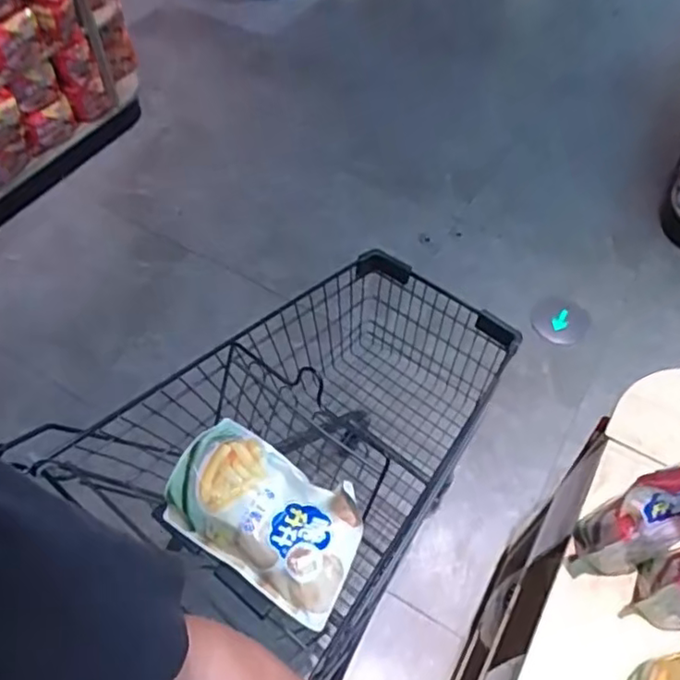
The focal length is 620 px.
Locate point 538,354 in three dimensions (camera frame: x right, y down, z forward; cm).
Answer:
(61.5, 4.4, 191.0)

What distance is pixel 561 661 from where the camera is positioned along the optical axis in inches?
29.30

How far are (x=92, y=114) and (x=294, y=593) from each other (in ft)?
6.96

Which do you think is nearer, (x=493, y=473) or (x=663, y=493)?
(x=663, y=493)

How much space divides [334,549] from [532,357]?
127.8cm

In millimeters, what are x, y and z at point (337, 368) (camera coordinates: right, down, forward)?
(-5, 58, 1261)

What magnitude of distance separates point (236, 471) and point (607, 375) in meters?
1.36

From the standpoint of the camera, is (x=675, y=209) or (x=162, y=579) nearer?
(x=162, y=579)

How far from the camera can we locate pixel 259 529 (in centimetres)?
80.5

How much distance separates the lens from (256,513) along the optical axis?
0.82m

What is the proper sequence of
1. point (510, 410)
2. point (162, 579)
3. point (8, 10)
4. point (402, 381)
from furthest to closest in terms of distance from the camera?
point (8, 10) > point (510, 410) > point (402, 381) > point (162, 579)

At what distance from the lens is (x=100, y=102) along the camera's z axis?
2309mm

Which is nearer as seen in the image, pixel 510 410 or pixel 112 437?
pixel 112 437

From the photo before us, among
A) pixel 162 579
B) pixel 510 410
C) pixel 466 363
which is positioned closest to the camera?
pixel 162 579

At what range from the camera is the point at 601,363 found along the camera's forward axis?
1.85 metres

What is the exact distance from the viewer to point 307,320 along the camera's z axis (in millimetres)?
1075

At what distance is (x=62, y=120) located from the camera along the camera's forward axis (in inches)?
91.22

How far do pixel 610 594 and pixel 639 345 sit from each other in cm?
125.9

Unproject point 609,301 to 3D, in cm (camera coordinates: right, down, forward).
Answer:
(85.7, -12.2, 196.0)

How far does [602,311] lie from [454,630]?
108.7 cm

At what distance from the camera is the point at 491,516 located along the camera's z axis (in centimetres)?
151.0

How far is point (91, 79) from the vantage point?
2297 millimetres

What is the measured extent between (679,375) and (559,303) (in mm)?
1061
